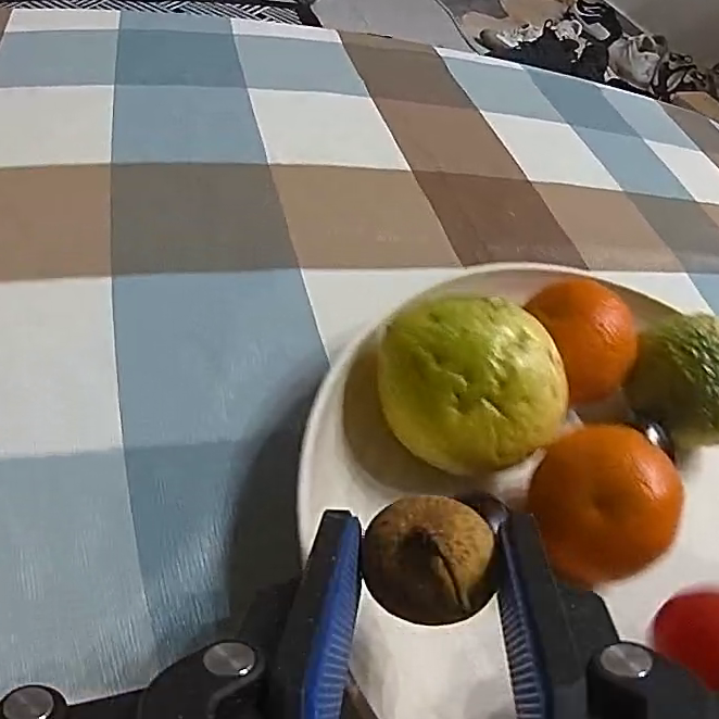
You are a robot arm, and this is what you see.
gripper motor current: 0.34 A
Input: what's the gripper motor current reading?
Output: 0.34 A
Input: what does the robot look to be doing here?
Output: It seems to be picking up or placing a fruit with the gripper at a plate.
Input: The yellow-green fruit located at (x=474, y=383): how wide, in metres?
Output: 0.048 m.
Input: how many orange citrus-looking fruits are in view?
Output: There are two orange fruits.
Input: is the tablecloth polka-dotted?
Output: No, it's checked.
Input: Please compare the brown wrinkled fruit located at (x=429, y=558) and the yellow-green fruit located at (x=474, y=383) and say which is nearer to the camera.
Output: The brown wrinkled fruit.
